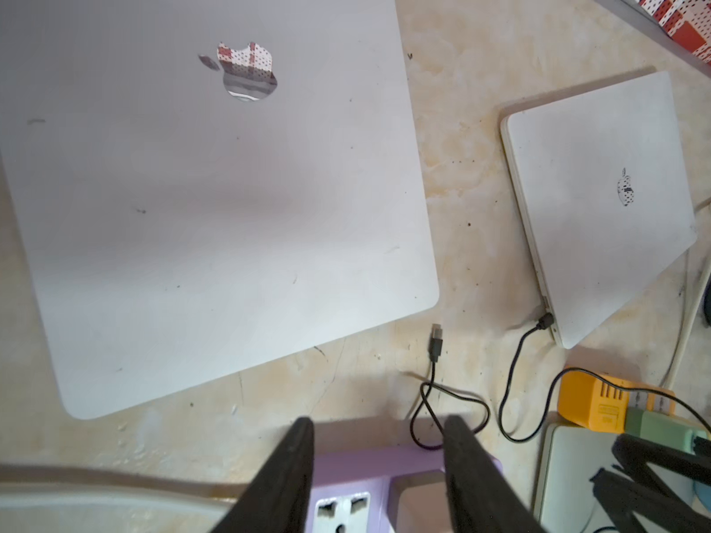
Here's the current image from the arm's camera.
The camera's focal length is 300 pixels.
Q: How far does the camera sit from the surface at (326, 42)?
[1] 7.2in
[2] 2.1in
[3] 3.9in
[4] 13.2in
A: [1]
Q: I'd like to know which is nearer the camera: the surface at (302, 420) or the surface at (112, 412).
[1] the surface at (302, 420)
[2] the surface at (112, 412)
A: [1]
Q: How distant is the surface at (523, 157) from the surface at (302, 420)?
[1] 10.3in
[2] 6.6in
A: [1]
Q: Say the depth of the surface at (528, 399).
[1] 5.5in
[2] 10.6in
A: [2]
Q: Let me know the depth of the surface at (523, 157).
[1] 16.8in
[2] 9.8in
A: [2]
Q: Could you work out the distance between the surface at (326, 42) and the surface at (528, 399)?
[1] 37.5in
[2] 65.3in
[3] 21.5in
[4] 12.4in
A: [4]
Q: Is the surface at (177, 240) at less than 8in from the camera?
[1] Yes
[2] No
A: [1]
